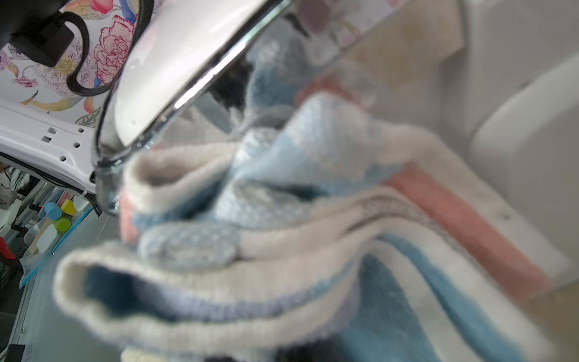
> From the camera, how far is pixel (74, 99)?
About 48.4cm.
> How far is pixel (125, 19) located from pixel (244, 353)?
Straight line: 60.8cm.
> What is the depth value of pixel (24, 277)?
Somewhere near 60.9cm.
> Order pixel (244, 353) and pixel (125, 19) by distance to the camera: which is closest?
Pixel (244, 353), it seems.
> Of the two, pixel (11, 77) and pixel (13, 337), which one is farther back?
Pixel (13, 337) is deeper.
